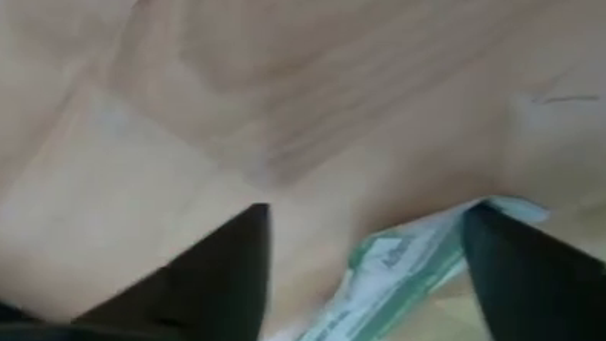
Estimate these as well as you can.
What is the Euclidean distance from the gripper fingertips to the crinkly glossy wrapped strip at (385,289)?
Roughly 0.025 metres.
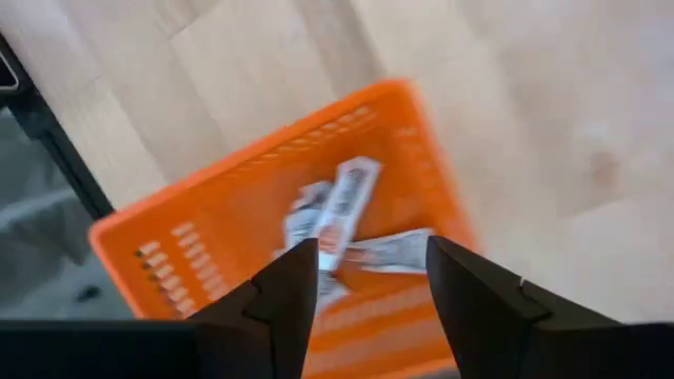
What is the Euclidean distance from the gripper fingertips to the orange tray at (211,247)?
Roughly 0.128 metres.
